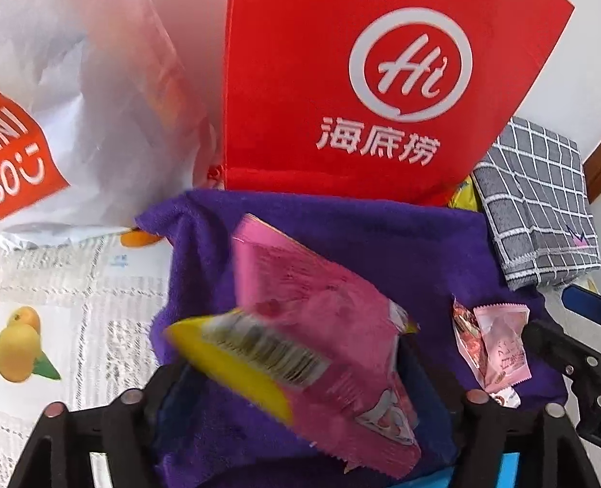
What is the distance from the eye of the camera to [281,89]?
0.16 metres

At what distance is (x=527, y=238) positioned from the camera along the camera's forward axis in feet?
0.77

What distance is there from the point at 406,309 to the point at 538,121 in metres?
0.38

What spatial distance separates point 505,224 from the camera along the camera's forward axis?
241 millimetres

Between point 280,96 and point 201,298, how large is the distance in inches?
5.52

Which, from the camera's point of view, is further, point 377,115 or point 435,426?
point 377,115

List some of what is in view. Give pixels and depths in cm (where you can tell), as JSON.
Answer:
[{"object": "purple towel", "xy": [357, 238], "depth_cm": 25.2}, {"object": "crinkly pink-and-yellow snack bag", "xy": [314, 349]}, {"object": "red paper bag", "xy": [357, 45], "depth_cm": 13.8}]

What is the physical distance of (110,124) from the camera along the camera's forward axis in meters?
0.13

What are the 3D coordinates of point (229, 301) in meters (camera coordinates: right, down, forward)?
(-0.050, 0.040, 0.204)

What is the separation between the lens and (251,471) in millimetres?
133

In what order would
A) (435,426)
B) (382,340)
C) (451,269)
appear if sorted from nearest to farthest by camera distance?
(435,426)
(382,340)
(451,269)

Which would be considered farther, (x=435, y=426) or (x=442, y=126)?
(x=442, y=126)

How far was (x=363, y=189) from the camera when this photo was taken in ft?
0.80

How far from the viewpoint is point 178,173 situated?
211mm

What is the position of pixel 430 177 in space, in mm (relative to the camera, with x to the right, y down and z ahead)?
(114, -60, 240)

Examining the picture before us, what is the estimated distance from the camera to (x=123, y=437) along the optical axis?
0.05 m

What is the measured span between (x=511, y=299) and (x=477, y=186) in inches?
4.81

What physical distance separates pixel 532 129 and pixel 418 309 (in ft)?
1.12
